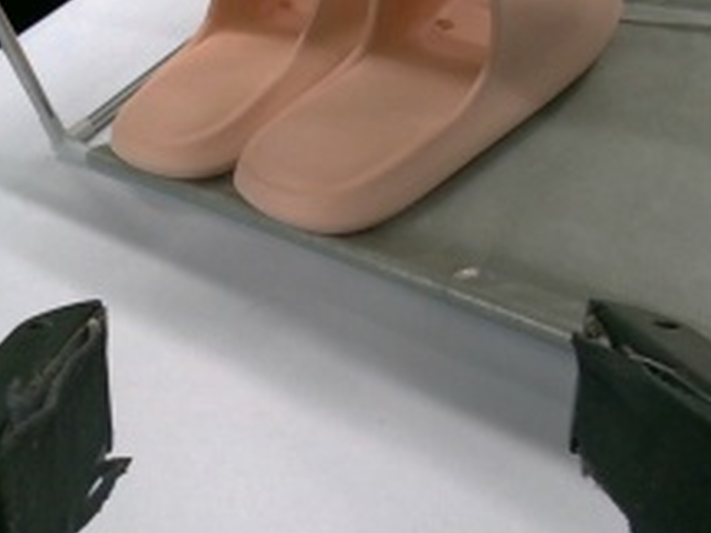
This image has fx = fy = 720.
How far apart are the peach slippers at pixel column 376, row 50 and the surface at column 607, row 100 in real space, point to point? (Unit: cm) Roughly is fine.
12 centimeters.
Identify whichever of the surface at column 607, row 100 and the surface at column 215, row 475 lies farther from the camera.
The surface at column 607, row 100.
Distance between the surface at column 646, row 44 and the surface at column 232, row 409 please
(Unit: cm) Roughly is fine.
29 centimeters.
